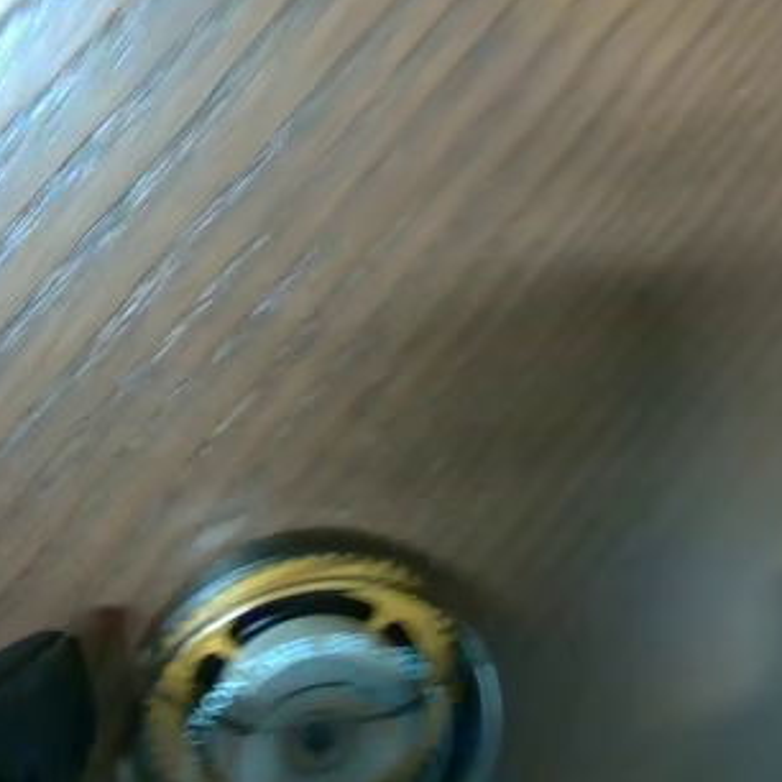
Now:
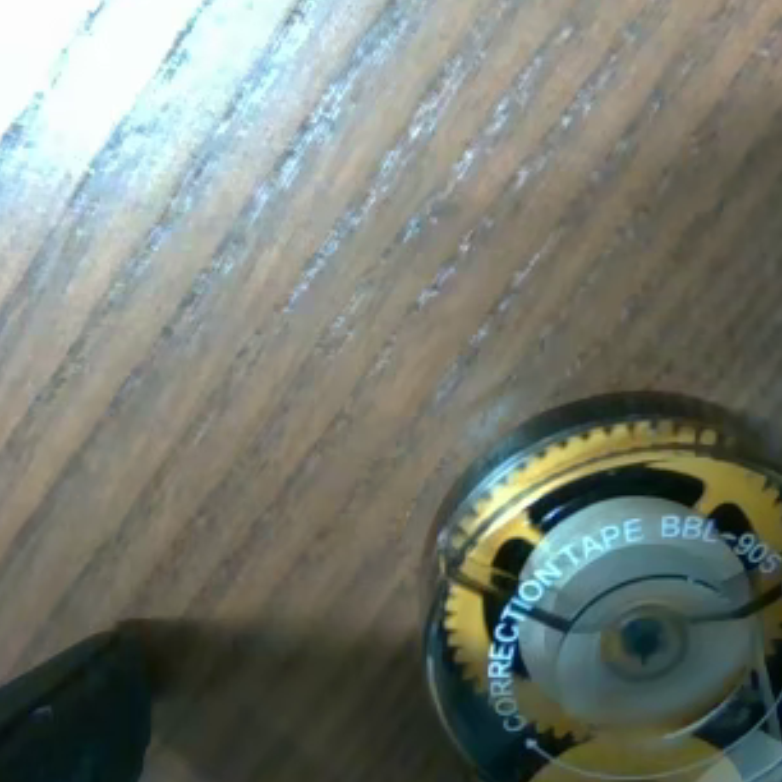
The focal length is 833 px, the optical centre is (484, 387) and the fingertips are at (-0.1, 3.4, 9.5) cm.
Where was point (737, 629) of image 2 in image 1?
[399, 726]
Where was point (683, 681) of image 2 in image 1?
[353, 772]
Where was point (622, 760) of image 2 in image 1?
out of view
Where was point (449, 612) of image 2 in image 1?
[149, 722]
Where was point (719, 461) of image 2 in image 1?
[389, 587]
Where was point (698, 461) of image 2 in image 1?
[372, 587]
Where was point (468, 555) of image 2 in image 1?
[164, 672]
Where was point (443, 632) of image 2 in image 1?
[145, 741]
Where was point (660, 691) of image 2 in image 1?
out of view
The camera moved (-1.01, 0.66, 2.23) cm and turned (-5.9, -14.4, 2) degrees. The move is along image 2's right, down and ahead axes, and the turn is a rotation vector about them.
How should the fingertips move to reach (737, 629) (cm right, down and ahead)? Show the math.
In image 1: (399, 726)
Lens distortion: small
Corrected for the turn = (399, 726) rotated by (5.9, 14.4, -2) degrees = (619, 631)
Disparity in x = 619 − 737 = -118 px
Pixels from centre = 619 − 484 = 135 px
Depth = (focal length × move right − pixels from centre × move ahead) ÷ disparity = (833 × (-1.01) − 135 × 2.23) ÷ (-118) = (-841.33 − 301.05) ÷ (-118) = -1142.38 ÷ (-118) = 9.7 cm
Right of the camera = (x − centre x) × depth ÷ focal length = (737 − 484) × 9.7 ÷ 833 = 2.9 cm
Down from the camera = (y − centre y) × depth ÷ focal length = (629 − 387) × 9.7 ÷ 833 = 2.8 cm
From the fingertips = (right, down, depth) − fingertips = (2.9, 2.8, 9.7) − (-0.1, 3.4, 9.5) = (3.0, -0.6, 0.2) cm
Between the fingers? maybe
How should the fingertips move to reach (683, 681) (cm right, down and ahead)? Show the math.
In image 1: (353, 772)
Lens distortion: small
Corrected for the turn = (353, 772) rotated by (5.9, 14.4, -2) degrees = (576, 671)
Disparity in x = 576 − 683 = -107 px
Pixels from centre = 576 − 484 = 92 px
Depth = (focal length × move right − pixels from centre × move ahead) ÷ disparity = (833 × (-1.01) − 92 × 2.23) ÷ (-107) = (-841.33 − 205.16) ÷ (-107) = -1046.49 ÷ (-107) = 9.8 cm
Right of the camera = (x − centre x) × depth ÷ focal length = (683 − 484) × 9.8 ÷ 833 = 2.3 cm
Down from the camera = (y − centre y) × depth ÷ focal length = (681 − 387) × 9.8 ÷ 833 = 3.5 cm
From the fingertips = (right, down, depth) − fingertips = (2.3, 3.5, 9.8) − (-0.1, 3.4, 9.5) = (2.4, 0.1, 0.3) cm
Between the fingers? maybe
